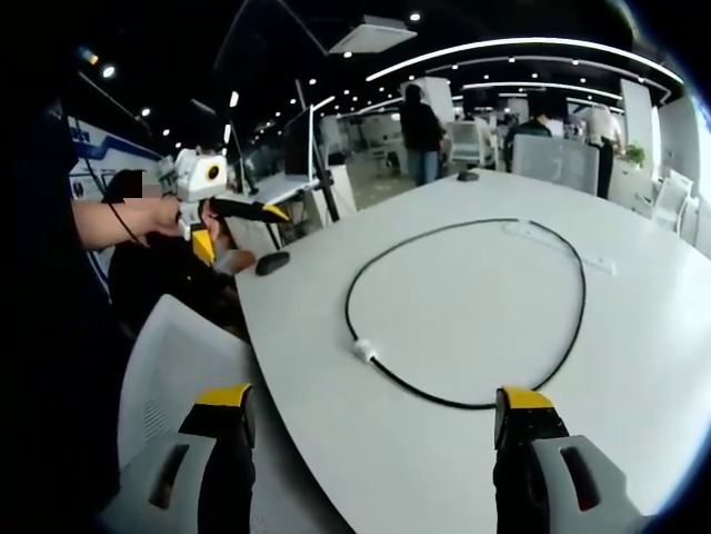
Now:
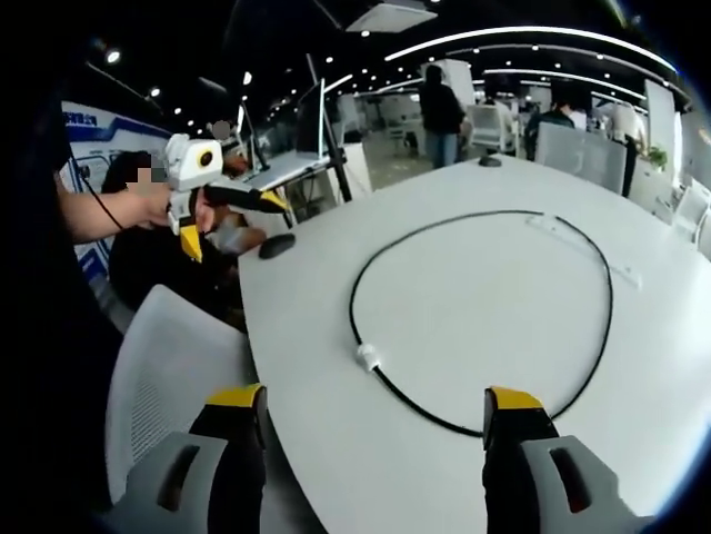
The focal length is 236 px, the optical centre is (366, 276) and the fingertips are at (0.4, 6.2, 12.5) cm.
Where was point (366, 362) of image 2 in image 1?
[363, 354]
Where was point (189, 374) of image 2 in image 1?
[198, 378]
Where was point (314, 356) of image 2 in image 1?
[316, 354]
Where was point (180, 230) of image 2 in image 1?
[192, 235]
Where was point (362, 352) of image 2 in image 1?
[359, 346]
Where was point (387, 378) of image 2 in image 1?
[383, 367]
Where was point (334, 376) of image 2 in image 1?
[335, 370]
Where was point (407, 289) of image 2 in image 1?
[396, 293]
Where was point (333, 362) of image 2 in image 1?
[333, 358]
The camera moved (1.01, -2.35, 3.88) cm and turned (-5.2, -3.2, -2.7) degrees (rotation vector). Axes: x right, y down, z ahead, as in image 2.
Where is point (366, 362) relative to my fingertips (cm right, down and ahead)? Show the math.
Match in image 1: (363, 354)
Lens distortion: small
Without the rotation = (363, 354) rotated by (5.2, 3.2, 2.7) degrees = (373, 331)
Disparity in y = 331 − 362 = -31 px
Pixels from centre = 331 − 276 = 55 px
Depth = (focal length × move down − pixels from centre × move ahead) ÷ disparity = (236 × (-2.35) − 55 × 3.88) ÷ (-31) = (-554.6 − 213.4) ÷ (-31) = -768 ÷ (-31) = 24.8 cm
Right of the camera ≈ 0.0 cm
Down from the camera ≈ 9.4 cm
Offset = (right, down, depth) − fingertips = (0.0, 9.4, 24.8) − (0.4, 6.2, 12.5) = (-0.4, 3.2, 12.3) cm
Between the fingers? no
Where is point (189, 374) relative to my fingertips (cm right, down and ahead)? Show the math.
Match in image 1: (198, 378)
Lens distortion: too large to triangulate
Depth by eye ≈ 22.7 cm
Right of the camera ≈ -23.5 cm
Down from the camera ≈ 13.0 cm
Offset = (right, down, depth) − fingertips = (-23.5, 13.0, 22.7) − (0.4, 6.2, 12.5) = (-23.9, 6.8, 10.2) cm
Between the fingers? no
